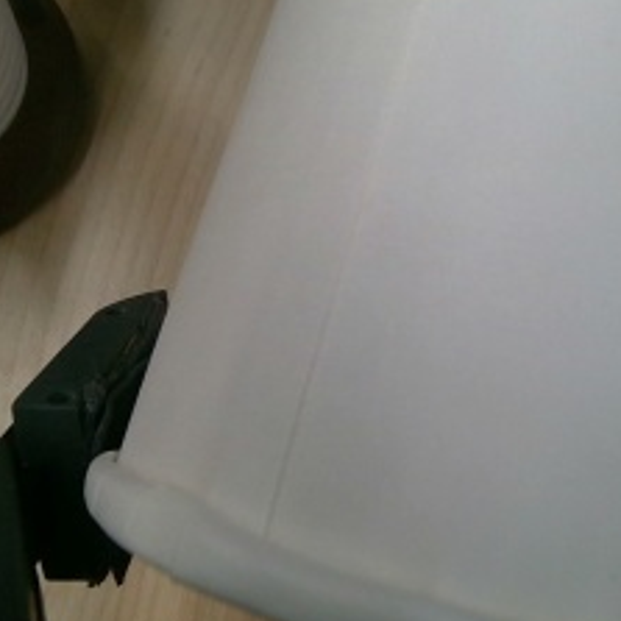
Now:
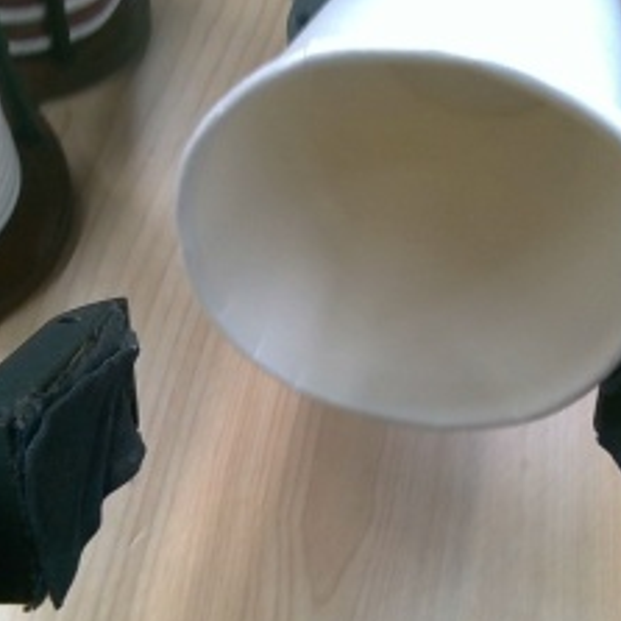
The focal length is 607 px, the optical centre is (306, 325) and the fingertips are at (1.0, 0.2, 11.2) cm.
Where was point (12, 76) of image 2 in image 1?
out of view
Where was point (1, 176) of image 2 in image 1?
[5, 62]
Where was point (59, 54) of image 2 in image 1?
out of view
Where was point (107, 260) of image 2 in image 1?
[125, 154]
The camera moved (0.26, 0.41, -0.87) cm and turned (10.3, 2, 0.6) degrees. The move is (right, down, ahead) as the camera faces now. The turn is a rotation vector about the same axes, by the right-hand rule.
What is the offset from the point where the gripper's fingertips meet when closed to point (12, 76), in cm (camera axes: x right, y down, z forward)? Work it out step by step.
Same point in image 1: out of view, so can't triangulate
Depth ≈ 18.3 cm
Right of the camera = (x - centre x) · depth / focal length = (12 - 306) · 18.3 / 607 = -8.9 cm
Down from the camera = (y - centre y) · depth / focal length = (76 - 325) · 18.3 / 607 = -7.5 cm
Offset = (right, down, depth) - fingertips = (-8.9, -7.5, 18.3) - (1.0, 0.2, 11.2) = (-9.9, -7.7, 7.1) cm
Is that point where the fingertips would close? no
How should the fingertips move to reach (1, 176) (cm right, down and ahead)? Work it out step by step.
Same point in image 1: (5, 62)
Lens distortion: small
Without the rotation = (5, 62) rotated by (-10.3, -2, -0.6) degrees = (-5, 183)
Parallax in y = 183 - 176 = 7 px, too small to triangulate
Depth ≈ 18.3 cm
Right of the camera = (x - centre x) · depth / focal length = (1 - 306) · 18.3 / 607 = -9.2 cm
Down from the camera = (y - centre y) · depth / focal length = (176 - 325) · 18.3 / 607 = -4.5 cm
Offset = (right, down, depth) - fingertips = (-9.2, -4.5, 18.3) - (1.0, 0.2, 11.2) = (-10.2, -4.7, 7.1) cm
Is that point where the fingertips would close? no
